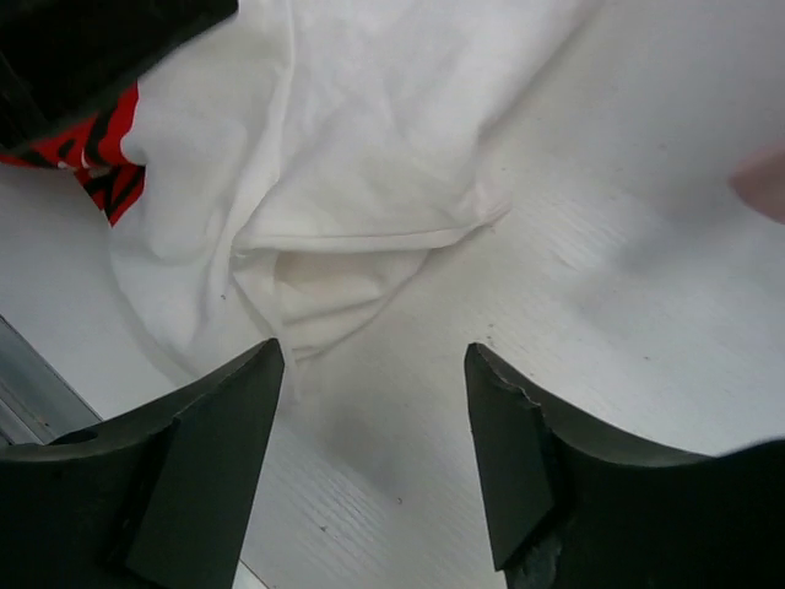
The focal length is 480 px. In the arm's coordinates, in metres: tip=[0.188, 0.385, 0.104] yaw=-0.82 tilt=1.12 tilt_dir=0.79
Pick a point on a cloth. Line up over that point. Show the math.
Cloth: pixel (282, 172)
Going straight down, the gripper lands at: (394, 376)
Error right in the image ≈ -0.045 m
Error up in the image ≈ 0.083 m
Image right, in the arm's axes = (cos(yaw), sin(yaw)) = (cos(-0.82), sin(-0.82)) = (0.682, -0.731)
Image up, in the arm's axes = (-sin(yaw), cos(yaw)) = (0.731, 0.682)
Move = error right × image right + error up × image up = -0.045 × (0.682, -0.731) + 0.083 × (0.731, 0.682) = (0.030, 0.090) m
Goal = tip + move = (0.188, 0.385) + (0.030, 0.090) = (0.218, 0.475) m
Length of the move = √(0.030² + 0.090²) = 0.095 m
Lined up before the move (within 0.02 m)? 0.095 ≥ 0.02, so no
